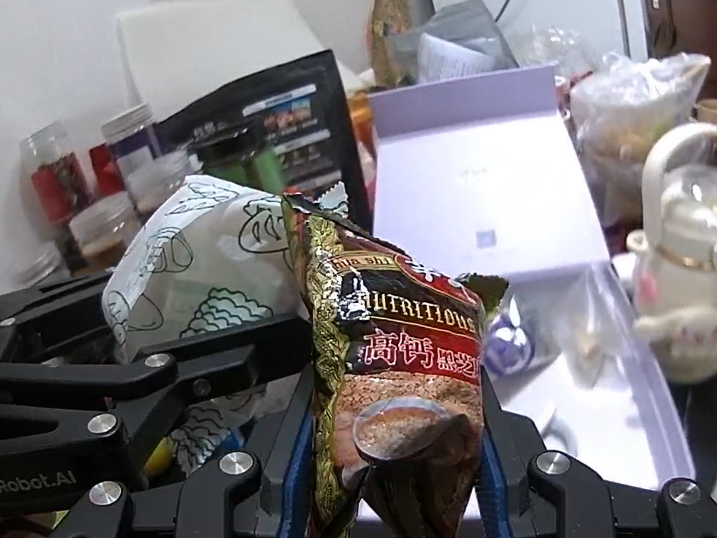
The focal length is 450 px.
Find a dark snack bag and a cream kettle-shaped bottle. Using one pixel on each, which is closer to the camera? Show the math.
Dark snack bag: pixel (397, 331), depth ≈ 9.3 cm
Cream kettle-shaped bottle: pixel (697, 248), depth ≈ 24.2 cm
Compare the depths: 9.3 < 24.2
Closer to the camera: dark snack bag
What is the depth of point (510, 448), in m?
0.083
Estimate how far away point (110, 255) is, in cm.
30.5
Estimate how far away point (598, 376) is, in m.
0.336
